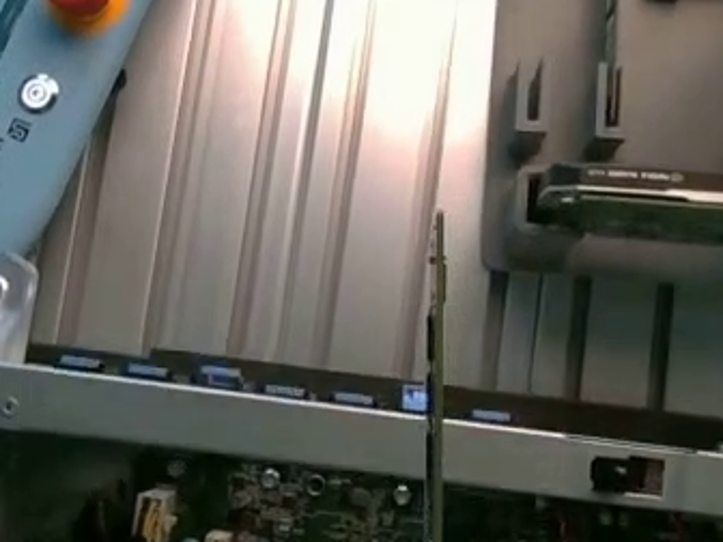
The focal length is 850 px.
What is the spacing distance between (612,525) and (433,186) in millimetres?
176

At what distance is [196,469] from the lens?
0.372 m

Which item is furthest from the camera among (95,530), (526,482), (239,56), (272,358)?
(239,56)

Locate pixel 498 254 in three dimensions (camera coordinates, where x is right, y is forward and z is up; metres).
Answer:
(0.064, 0.397, 0.007)

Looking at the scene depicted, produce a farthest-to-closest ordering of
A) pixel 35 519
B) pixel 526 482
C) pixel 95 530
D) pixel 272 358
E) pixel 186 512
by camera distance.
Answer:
pixel 272 358, pixel 186 512, pixel 95 530, pixel 35 519, pixel 526 482

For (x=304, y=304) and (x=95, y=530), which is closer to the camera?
(x=95, y=530)

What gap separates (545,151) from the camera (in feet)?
1.311

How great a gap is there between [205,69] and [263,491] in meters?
0.204

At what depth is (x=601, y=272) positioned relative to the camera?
15.66 inches

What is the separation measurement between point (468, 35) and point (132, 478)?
261 mm

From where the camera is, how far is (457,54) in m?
0.420

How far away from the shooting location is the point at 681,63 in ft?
1.340

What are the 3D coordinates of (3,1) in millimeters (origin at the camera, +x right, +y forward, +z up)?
(-161, 394, 121)

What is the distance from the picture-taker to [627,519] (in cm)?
35.6

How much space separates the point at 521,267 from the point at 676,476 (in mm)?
181

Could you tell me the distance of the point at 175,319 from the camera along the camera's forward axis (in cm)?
39.8

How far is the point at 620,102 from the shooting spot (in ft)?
1.328

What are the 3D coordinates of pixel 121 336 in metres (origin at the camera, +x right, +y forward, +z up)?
(-0.111, 0.397, -0.031)

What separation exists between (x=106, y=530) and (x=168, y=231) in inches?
5.77

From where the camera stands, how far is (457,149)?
0.411m

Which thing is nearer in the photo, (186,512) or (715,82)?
(186,512)

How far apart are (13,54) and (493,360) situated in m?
0.257
